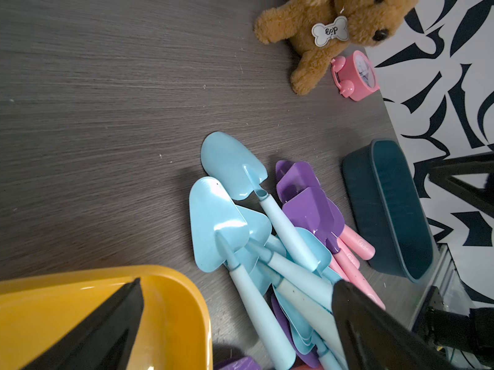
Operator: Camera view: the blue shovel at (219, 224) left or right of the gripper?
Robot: That's left.
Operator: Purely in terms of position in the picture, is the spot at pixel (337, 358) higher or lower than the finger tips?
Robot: In the picture, the spot at pixel (337, 358) appears lower than the finger tips.
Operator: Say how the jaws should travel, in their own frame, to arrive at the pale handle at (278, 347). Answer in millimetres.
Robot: It's 42 millimetres right, 129 millimetres down and 42 millimetres forward.
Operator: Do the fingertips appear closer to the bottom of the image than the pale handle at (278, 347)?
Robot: No.
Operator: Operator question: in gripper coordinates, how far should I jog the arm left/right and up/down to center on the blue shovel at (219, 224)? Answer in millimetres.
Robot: To center the blue shovel at (219, 224) on the tool axis, the gripper moves 15 millimetres left and 52 millimetres down.
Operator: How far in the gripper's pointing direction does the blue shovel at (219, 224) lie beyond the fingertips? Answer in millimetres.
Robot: 113 millimetres from the fingertips.
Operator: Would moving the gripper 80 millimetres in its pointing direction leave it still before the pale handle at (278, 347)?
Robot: no
